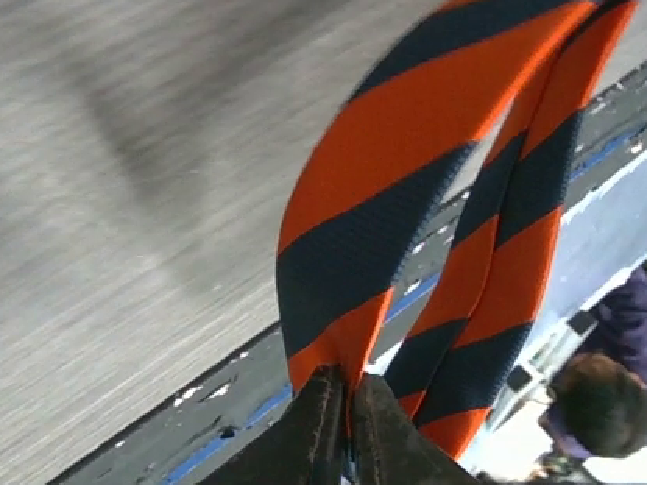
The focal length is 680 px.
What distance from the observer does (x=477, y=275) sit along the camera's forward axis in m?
0.169

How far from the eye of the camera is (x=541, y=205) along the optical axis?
6.37 inches

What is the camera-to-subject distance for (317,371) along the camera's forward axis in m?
0.130

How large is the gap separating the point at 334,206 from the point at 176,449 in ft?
0.570

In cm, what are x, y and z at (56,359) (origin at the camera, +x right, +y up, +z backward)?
(-6.8, -3.0, -17.4)

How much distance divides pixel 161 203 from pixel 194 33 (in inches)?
1.70

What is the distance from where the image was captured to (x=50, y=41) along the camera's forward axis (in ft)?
0.365

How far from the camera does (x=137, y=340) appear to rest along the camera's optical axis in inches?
7.61

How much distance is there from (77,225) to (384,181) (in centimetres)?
6.5

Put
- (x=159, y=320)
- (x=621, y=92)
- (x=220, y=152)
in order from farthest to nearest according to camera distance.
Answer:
(x=621, y=92), (x=159, y=320), (x=220, y=152)

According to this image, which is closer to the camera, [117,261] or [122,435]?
[117,261]

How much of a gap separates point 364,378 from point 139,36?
2.90 inches

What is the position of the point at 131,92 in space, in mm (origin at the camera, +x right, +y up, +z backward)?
(-36, 28, -130)

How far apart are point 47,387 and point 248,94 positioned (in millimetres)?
96

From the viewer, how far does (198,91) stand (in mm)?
140

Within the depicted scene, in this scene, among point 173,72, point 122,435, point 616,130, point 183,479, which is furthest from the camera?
point 616,130

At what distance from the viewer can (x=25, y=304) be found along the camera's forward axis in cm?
15.1

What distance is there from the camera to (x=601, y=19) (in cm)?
15.9

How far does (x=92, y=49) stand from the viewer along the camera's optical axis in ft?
0.385

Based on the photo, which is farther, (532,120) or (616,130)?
(616,130)

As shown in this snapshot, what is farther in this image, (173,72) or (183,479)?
(183,479)

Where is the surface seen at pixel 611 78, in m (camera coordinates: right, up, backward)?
(0.132, 0.074, -0.305)

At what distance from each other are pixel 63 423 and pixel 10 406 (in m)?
0.027
